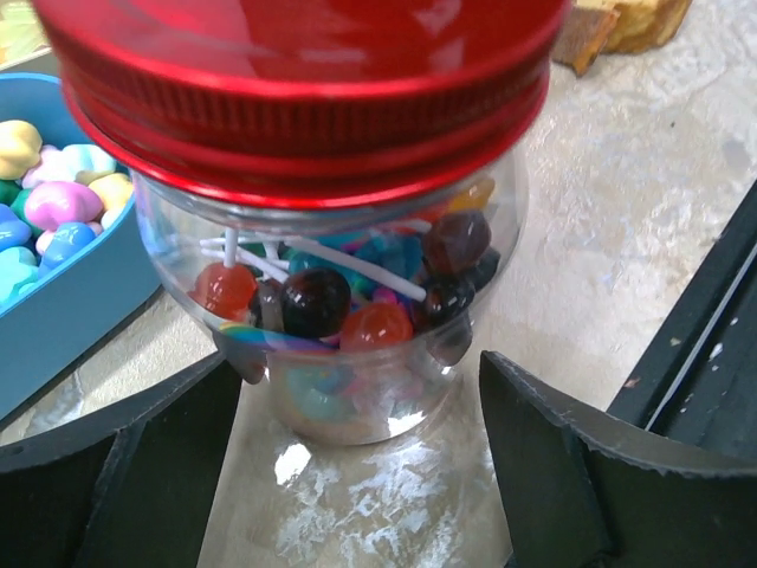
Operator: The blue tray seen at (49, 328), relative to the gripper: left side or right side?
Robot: The blue tray seen at (49, 328)? left.
